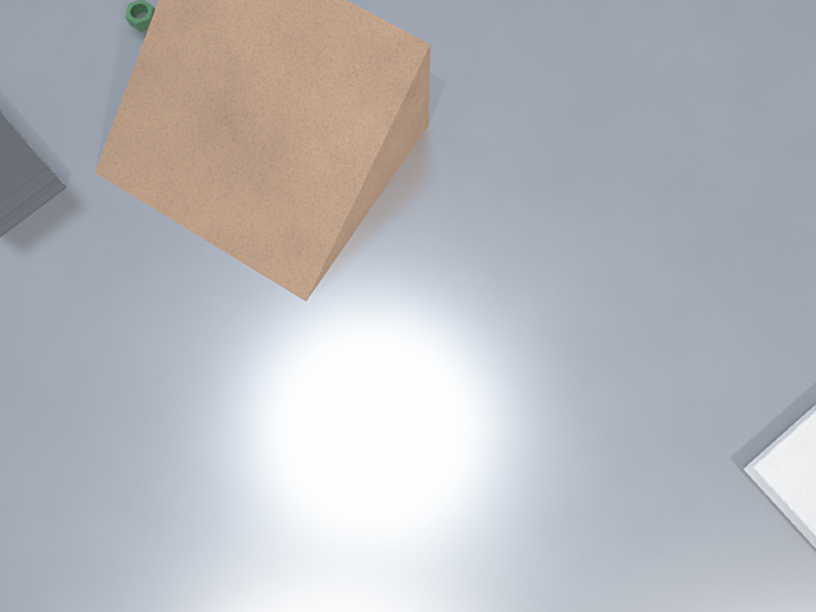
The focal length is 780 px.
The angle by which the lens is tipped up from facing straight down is 17°.
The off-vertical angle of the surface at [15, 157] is 90°.
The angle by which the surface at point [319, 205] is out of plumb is 59°.
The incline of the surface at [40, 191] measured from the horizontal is 90°.
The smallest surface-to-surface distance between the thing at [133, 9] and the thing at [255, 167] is 2.5 centimetres.
